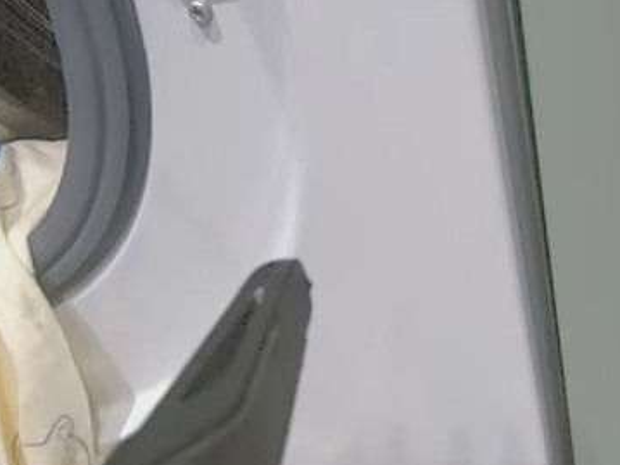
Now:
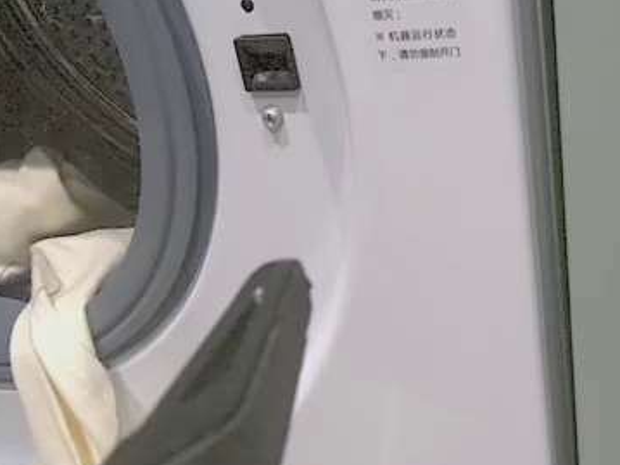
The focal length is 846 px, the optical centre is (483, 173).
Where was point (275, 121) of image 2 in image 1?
[203, 14]
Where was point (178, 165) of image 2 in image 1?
[105, 72]
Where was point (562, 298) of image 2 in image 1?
[534, 193]
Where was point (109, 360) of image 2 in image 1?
[57, 292]
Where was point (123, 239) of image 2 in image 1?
[56, 161]
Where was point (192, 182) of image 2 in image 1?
[122, 92]
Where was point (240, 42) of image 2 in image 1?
out of view
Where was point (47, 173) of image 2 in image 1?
out of view
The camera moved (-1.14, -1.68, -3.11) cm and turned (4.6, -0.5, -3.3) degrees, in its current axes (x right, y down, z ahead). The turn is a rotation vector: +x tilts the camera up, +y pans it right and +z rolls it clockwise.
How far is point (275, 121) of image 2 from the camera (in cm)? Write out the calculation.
In image 1: (203, 14)
Lens distortion: small
With the camera's turn undone = (203, 14) rotated by (-4.6, 0.5, 3.3) degrees = (222, 68)
Disparity in x = 222 - 275 = -53 px
Pixels from centre = 222 - 483 = -261 px
Depth = (focal length × move right - pixels from centre × move ahead) / disparity = (846 × (-1.14) - (-261) × (-3.11)) / (-53) = (-964.44 - 811.71) / (-53) = -1776.15 / (-53) = 33.5 cm
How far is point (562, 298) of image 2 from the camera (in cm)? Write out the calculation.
In image 1: (534, 193)
Lens distortion: small
With the camera's turn undone = (534, 193) rotated by (-4.6, 0.5, 3.3) degrees = (538, 264)
Disparity in y = 264 - 298 = -34 px
Pixels from centre = 264 - 173 = 91 px
Depth = (focal length × move down - pixels from centre × move ahead) / disparity = (846 × (-1.68) - 91 × (-3.11)) / (-34) = (-1421.28 - (-283.01)) / (-34) = -1138.27 / (-34) = 33.5 cm
